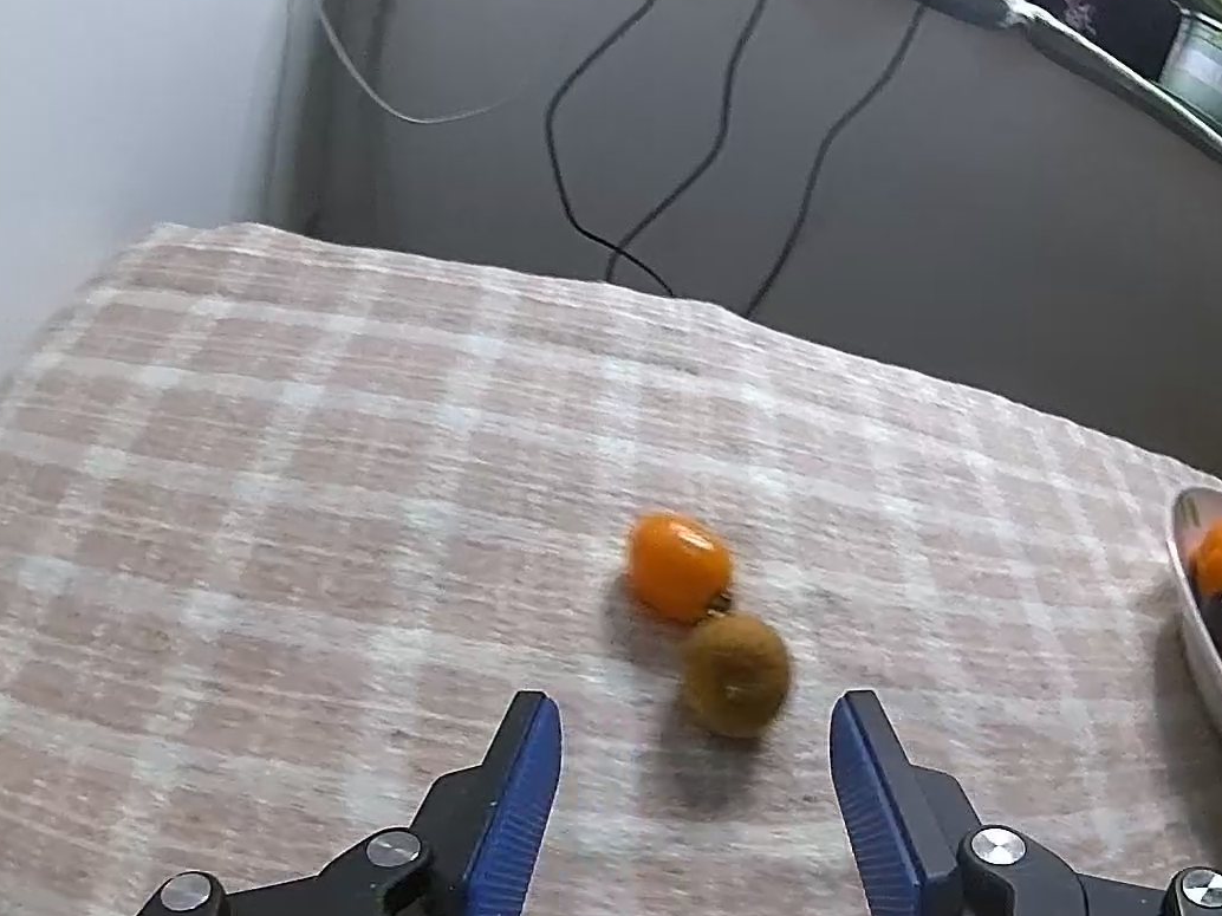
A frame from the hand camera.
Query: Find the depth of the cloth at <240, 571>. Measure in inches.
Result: Roughly 6 in.
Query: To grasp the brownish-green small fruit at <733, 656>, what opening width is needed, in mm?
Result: It's about 24 mm across.
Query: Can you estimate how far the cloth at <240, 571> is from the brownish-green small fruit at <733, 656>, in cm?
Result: They're about 12 cm apart.
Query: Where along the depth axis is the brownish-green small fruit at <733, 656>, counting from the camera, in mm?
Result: 157 mm.
